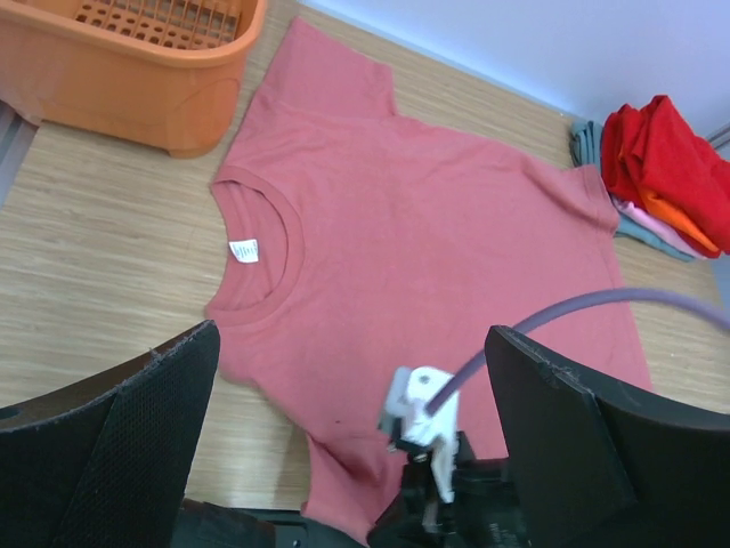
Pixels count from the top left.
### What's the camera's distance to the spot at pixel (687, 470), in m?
0.060 meters

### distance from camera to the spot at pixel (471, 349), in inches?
22.3 inches

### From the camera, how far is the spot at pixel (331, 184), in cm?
57.9 centimeters

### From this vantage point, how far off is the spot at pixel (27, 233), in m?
0.418 meters

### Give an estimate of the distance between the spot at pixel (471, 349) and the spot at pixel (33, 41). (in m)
0.532 meters

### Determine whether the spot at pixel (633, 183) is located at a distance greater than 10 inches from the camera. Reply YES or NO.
YES

